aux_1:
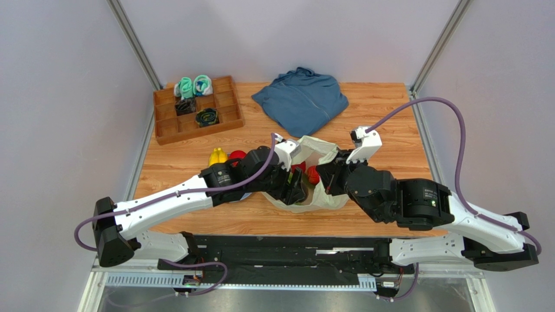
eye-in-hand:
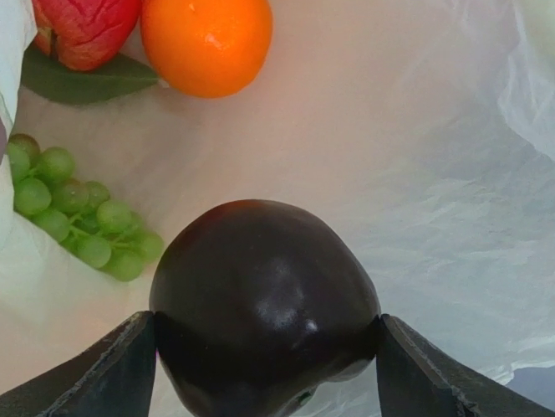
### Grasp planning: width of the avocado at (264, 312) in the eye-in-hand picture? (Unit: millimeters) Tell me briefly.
About 58 mm across.

